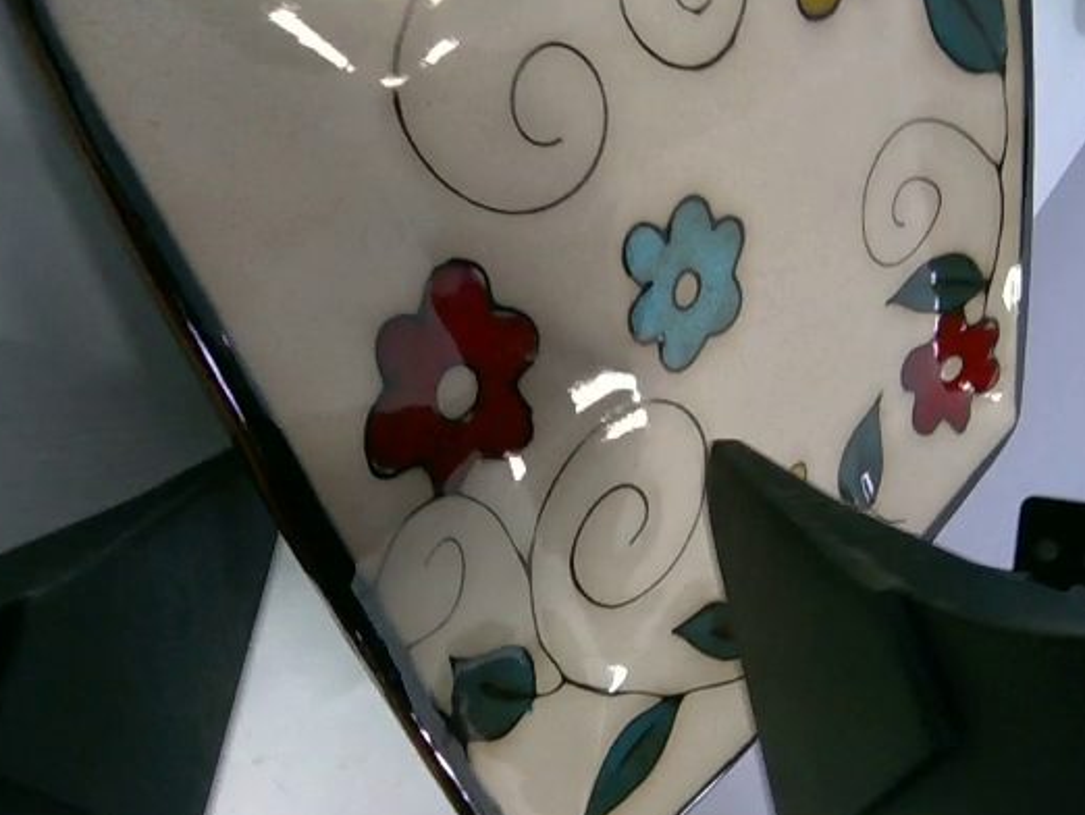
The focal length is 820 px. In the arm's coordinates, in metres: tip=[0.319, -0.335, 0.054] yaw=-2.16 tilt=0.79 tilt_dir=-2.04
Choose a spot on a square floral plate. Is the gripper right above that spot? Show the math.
Square floral plate: at (531, 171)
Spot straight below the gripper: (496, 452)
Offset right in the image ≈ 0.020 m
Offset up in the image ≈ 0.045 m
Image right, in the arm's axes = (cos(yaw), sin(yaw)) = (cos(-2.16), sin(-2.16)) = (-0.556, -0.831)
Image up, in the arm's axes = (-sin(yaw), cos(yaw)) = (0.831, -0.556)
Move = offset right · image right + offset up · image up = 0.020 · (-0.556, -0.831) + 0.045 · (0.831, -0.556) = (0.026, -0.042) m
Target = tip + move = (0.319, -0.335) + (0.026, -0.042) = (0.345, -0.377) m
Distance to move = √(0.026² + (-0.042)²) = 0.049 m
Lined up (within 0.02 m)? 0.049 ≥ 0.02, so no
